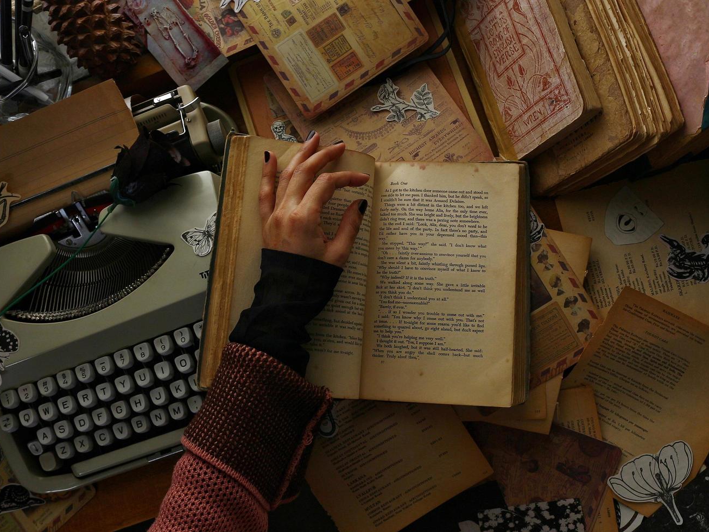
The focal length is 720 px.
| farther object (the pink knit sweater cuff | the typewriter keyboard) | the typewriter keyboard |
| width of the yellowed book page at pixel 349,287 in scene | 0.102 m |
| the pink knit sweater cuff - width | 0.107 m |
| breadth of the open book at pixel 397,278 | 0.245 m |
| length of the yellowed book page at pixel 349,287 | 0.197 m |
